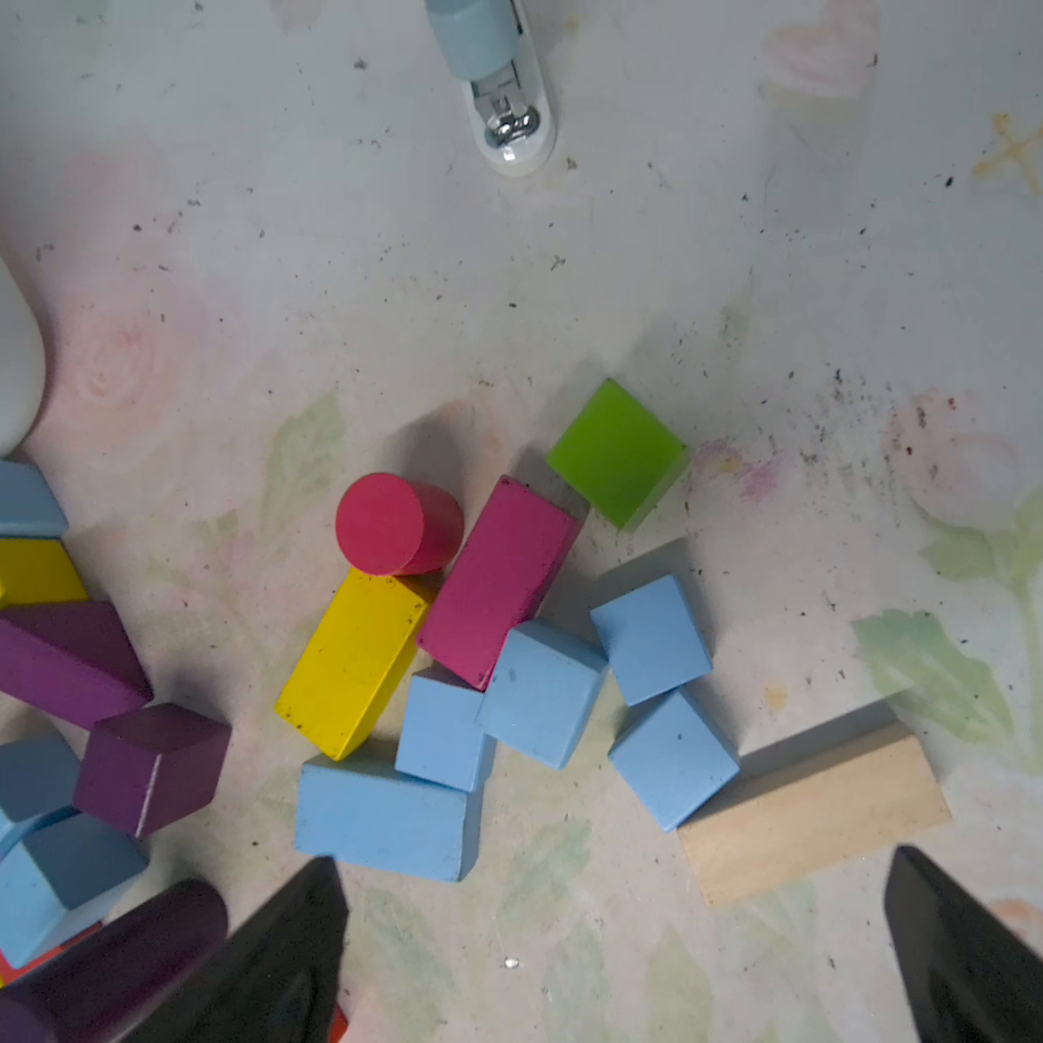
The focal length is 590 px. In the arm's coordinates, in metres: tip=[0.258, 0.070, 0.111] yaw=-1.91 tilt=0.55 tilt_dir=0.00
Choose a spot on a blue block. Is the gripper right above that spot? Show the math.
Blue block: pixel (672, 754)
Going straight down, the gripper lands at: (661, 735)
Offset right in the picture ~ 0.004 m
Offset up in the picture ~ -0.006 m
Picture right, in the arm's axes = (cos(yaw), sin(yaw)) = (cos(-1.91), sin(-1.91)) = (-0.333, -0.943)
Picture up, in the arm's axes = (-sin(yaw), cos(yaw)) = (0.943, -0.333)
Move = offset right * picture right + offset up * picture up = 0.004 * (-0.333, -0.943) + (-0.006) * (0.943, -0.333) = (-0.007, -0.002) m
Target = tip + move = (0.258, 0.070) + (-0.007, -0.002) = (0.251, 0.068) m
Distance to move = sqrt((-0.007)**2 + (-0.002)**2) = 0.007 m
Lined up (within 0.02 m)? 0.007 < 0.02, so yes
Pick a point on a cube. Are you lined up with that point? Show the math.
Cube: pixel (550, 671)
Going straight down, the gripper lands at: (661, 735)
Offset right in the picture ~ -0.030 m
Offset up in the picture ~ 0.019 m
Picture right, in the arm's axes = (cos(yaw), sin(yaw)) = (cos(-1.91), sin(-1.91)) = (-0.333, -0.943)
Picture up, in the arm's axes = (-sin(yaw), cos(yaw)) = (0.943, -0.333)
Move = offset right * picture right + offset up * picture up = -0.030 * (-0.333, -0.943) + 0.019 * (0.943, -0.333) = (0.028, 0.022) m
Target = tip + move = (0.258, 0.070) + (0.028, 0.022) = (0.286, 0.092) m
Distance to move = sqrt(0.028**2 + 0.022**2) = 0.036 m
Lined up (within 0.02 m)? 0.036 >= 0.02, so no
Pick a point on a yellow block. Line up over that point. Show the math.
Yellow block: pixel (353, 664)
Going straight down, the gripper lands at: (661, 735)
Offset right in the picture ~ -0.102 m
Offset up in the picture ~ 0.017 m
Picture right, in the arm's axes = (cos(yaw), sin(yaw)) = (cos(-1.91), sin(-1.91)) = (-0.333, -0.943)
Picture up, in the arm's axes = (-sin(yaw), cos(yaw)) = (0.943, -0.333)
Move = offset right * picture right + offset up * picture up = -0.102 * (-0.333, -0.943) + 0.017 * (0.943, -0.333) = (0.050, 0.091) m
Target = tip + move = (0.258, 0.070) + (0.050, 0.091) = (0.308, 0.161) m
Distance to move = sqrt(0.050**2 + 0.091**2) = 0.104 m
Lined up already (within 0.02 m)? 0.104 >= 0.02, so no
